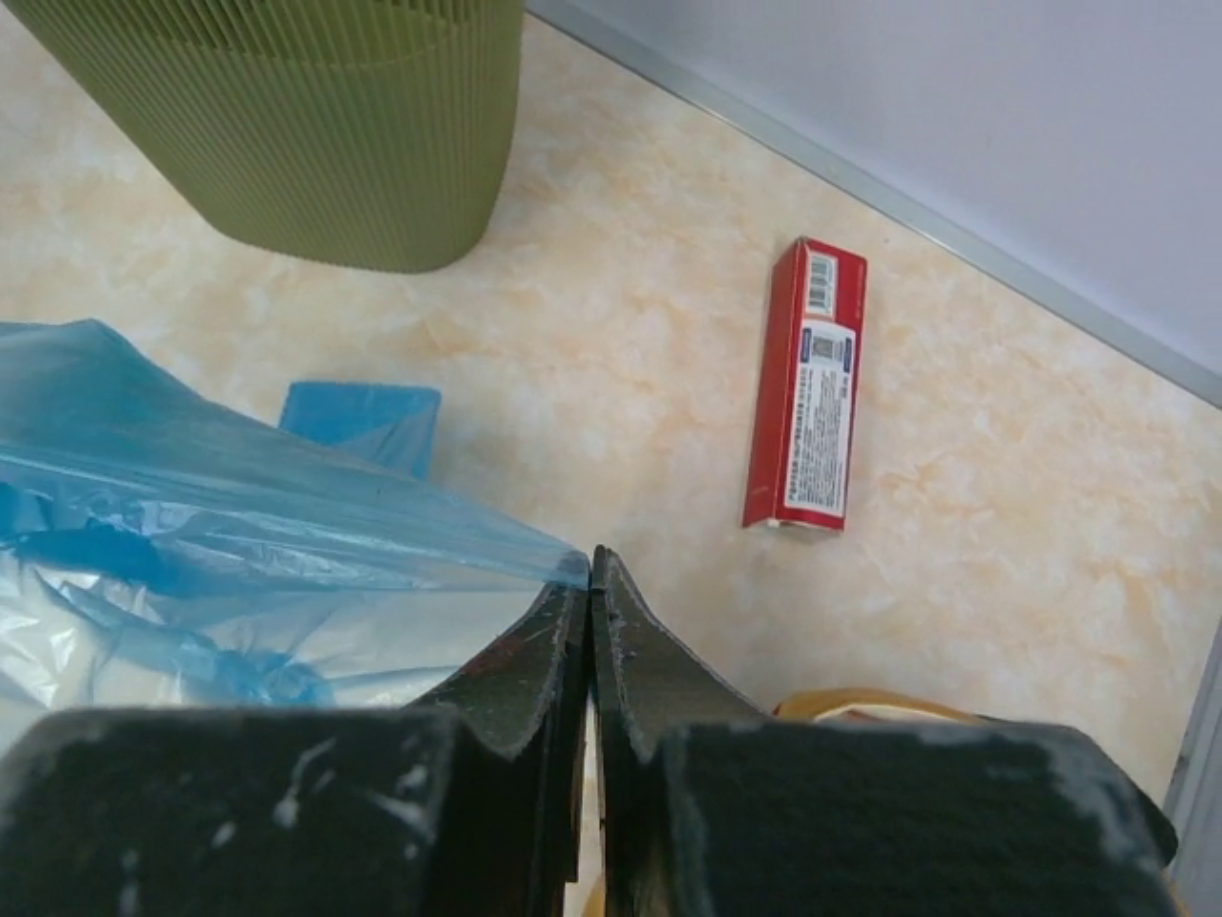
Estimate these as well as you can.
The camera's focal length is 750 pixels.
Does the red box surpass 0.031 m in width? Yes
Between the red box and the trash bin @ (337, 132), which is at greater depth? red box
